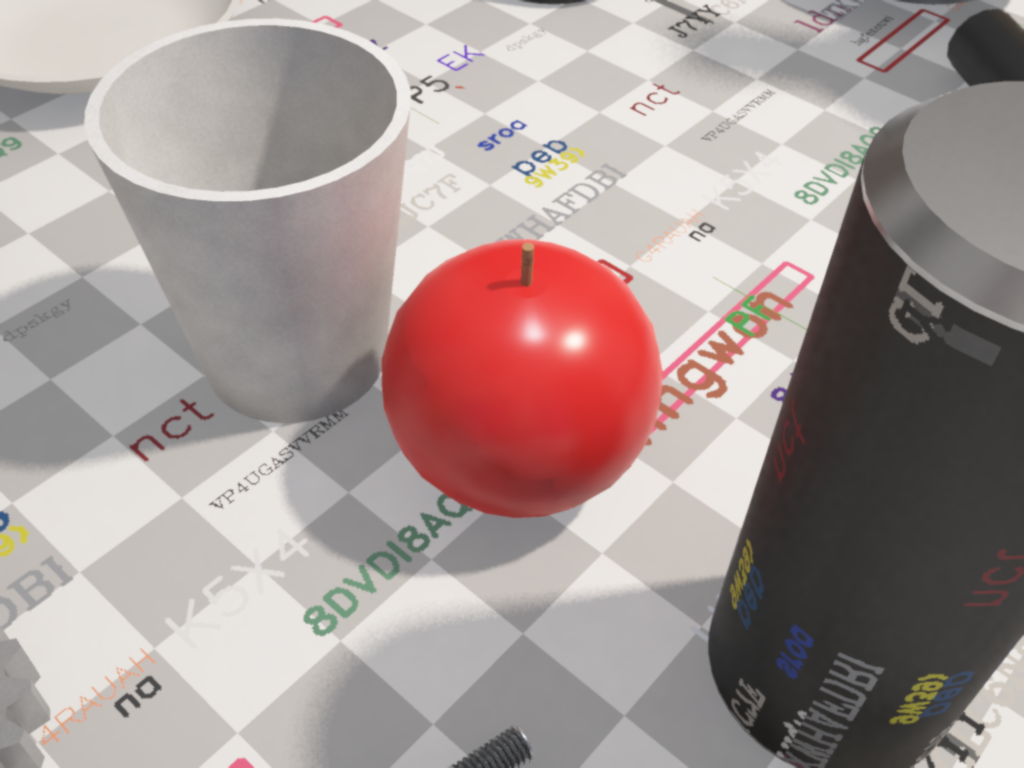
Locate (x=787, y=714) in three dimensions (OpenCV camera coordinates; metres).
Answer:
(0.053, 0.064, 0.205)

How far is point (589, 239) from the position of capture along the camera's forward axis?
0.331 metres

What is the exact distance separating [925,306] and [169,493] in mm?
192

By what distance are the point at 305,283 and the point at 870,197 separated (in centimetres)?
13.4

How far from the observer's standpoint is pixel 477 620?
24.1 centimetres

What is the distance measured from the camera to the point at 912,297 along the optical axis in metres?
0.132

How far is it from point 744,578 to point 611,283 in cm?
7.2

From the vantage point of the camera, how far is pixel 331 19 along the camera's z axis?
41.5 cm

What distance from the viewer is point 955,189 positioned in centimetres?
13.3

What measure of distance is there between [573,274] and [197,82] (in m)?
0.106

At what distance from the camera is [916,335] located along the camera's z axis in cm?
13.4

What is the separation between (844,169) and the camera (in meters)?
0.359

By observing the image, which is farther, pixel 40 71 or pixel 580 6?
pixel 580 6

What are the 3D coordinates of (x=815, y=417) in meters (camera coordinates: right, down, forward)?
(0.046, 0.005, 0.161)

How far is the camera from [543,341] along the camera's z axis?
0.220 meters

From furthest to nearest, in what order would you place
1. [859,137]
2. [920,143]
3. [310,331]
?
[859,137], [310,331], [920,143]

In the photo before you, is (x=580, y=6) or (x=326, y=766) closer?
(x=326, y=766)
